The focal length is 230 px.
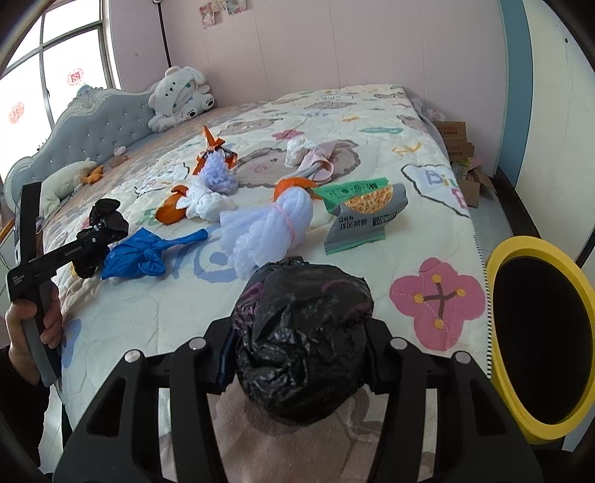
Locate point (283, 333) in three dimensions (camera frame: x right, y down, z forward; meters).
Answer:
(-0.005, 0.032, 0.074)

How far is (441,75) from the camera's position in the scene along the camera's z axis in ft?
3.154

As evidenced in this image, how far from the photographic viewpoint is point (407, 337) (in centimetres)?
13.2

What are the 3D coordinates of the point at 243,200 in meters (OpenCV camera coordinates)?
(-0.074, -0.054, 0.298)

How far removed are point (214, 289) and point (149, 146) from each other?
150.8 cm

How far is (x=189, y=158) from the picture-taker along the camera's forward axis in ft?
1.793

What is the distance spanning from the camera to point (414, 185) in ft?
0.882

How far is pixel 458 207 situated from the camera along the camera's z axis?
228 millimetres

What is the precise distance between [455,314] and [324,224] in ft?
0.487

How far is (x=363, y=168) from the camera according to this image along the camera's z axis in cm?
32.0

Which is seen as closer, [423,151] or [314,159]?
[314,159]

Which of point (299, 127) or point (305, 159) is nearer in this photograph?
point (305, 159)

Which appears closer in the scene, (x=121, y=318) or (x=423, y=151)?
(x=121, y=318)

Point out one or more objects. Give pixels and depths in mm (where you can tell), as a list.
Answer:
- yellow-rimmed bin (498, 260)
- round black bag (303, 346): 70 mm

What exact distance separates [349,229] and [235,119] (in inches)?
39.93

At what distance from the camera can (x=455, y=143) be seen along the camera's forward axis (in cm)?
104.5

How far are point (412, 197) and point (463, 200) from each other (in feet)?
0.253

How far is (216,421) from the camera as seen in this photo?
0.093 m
